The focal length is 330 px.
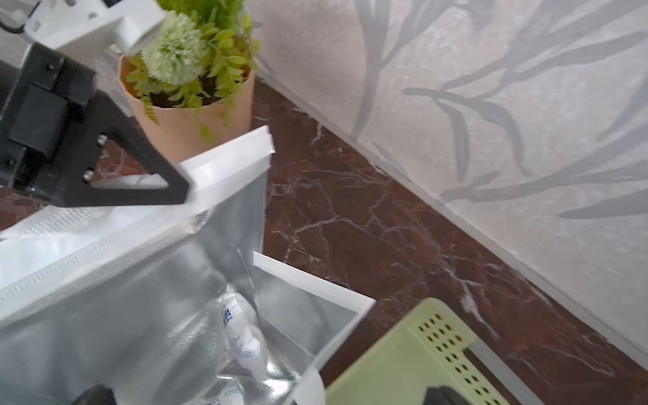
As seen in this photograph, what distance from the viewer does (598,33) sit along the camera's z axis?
1.317 feet

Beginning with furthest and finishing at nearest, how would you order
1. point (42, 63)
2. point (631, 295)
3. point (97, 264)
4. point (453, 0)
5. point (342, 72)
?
1. point (342, 72)
2. point (631, 295)
3. point (453, 0)
4. point (97, 264)
5. point (42, 63)

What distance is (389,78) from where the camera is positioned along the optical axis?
1.911ft

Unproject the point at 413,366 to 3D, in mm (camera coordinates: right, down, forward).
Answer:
(114, 202, 450)

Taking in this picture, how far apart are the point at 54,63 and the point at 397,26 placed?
49.1 cm

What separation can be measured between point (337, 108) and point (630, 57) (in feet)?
1.362

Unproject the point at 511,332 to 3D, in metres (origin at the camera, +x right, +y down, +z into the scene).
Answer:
(0.261, 0.174, 0.512)

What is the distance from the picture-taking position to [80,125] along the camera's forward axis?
0.531 ft

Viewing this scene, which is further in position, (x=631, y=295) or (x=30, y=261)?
(x=631, y=295)

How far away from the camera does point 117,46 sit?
200mm

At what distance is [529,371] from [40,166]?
586 mm

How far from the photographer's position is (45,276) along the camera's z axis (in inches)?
6.40

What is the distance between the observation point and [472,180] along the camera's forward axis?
1.918 feet

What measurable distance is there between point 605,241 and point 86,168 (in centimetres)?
61.2

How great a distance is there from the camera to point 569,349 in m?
0.514

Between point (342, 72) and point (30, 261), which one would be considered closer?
point (30, 261)

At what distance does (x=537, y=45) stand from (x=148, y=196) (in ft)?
1.524

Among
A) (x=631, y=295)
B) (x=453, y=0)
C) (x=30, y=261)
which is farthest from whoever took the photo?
(x=631, y=295)

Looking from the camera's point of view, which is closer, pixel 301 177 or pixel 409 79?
pixel 409 79

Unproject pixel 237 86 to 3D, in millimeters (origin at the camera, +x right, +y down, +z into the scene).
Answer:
(-117, -142, 422)

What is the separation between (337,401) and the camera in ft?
1.365

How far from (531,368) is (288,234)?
0.376 meters

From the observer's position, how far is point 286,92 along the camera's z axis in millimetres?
735
